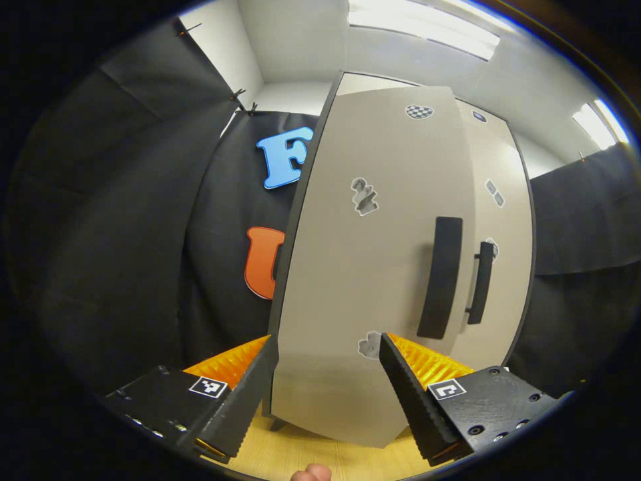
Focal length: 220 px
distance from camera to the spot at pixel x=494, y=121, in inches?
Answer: 13.4in
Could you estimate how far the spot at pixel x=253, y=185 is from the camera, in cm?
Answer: 87.7cm
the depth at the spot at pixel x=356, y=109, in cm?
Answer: 32.7cm
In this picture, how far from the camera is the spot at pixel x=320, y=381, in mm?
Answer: 246mm
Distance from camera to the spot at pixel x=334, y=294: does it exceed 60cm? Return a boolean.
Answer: false
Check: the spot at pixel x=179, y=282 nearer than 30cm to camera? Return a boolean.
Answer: false
